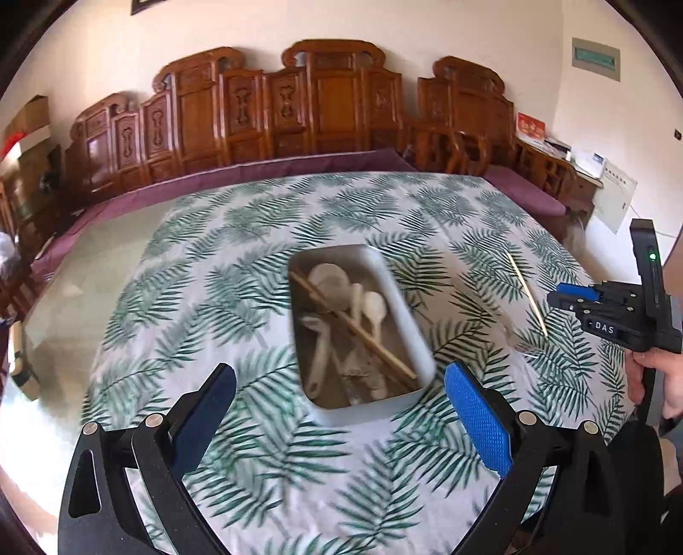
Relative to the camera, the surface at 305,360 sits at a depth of 25.5 cm.
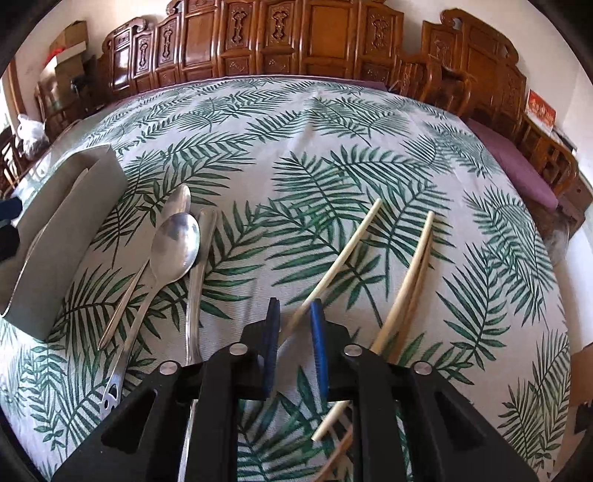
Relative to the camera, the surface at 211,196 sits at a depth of 18.5 cm.
